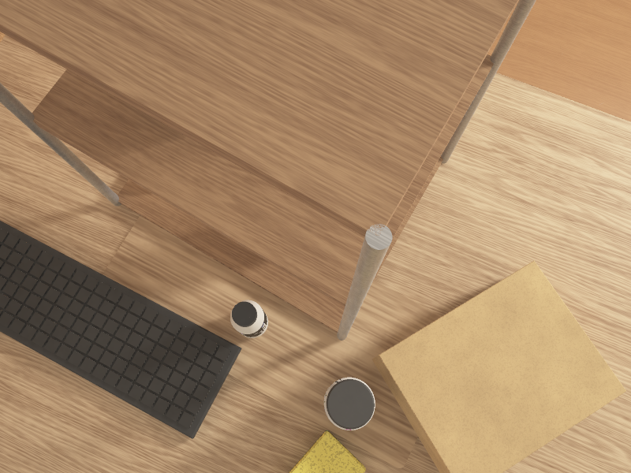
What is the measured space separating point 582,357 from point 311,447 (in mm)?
348

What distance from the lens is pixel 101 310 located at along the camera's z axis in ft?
2.54

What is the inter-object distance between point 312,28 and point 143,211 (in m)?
0.56

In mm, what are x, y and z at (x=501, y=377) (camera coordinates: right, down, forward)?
(219, 166, 670)

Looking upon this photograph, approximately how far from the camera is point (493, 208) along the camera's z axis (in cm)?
82.8

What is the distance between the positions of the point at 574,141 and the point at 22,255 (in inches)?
32.28

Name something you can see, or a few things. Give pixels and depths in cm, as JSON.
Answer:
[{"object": "box", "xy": [498, 376], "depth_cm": 67.1}, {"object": "keyboard", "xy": [110, 333], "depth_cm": 76.9}]

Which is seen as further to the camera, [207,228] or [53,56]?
[207,228]

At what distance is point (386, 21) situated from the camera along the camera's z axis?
0.31 metres

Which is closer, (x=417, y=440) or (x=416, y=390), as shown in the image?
(x=416, y=390)

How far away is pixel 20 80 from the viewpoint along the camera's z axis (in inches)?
35.07

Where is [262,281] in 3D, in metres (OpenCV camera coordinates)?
(-0.074, 0.063, 0.786)

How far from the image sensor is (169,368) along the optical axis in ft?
2.47

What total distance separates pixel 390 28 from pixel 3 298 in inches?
27.22

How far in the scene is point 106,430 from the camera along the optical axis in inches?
29.62

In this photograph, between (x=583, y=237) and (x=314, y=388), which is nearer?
(x=314, y=388)

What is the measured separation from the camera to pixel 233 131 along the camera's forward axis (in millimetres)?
297

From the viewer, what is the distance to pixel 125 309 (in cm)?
77.7
